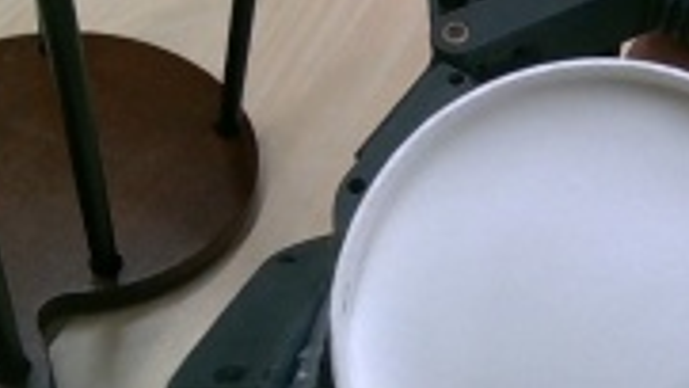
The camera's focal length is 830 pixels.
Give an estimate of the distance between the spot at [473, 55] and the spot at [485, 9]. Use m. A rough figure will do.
About 0.01 meters

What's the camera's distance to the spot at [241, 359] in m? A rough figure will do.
About 0.08 meters

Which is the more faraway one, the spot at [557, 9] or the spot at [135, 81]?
The spot at [135, 81]

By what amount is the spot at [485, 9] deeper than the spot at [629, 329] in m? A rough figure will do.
About 0.08 meters

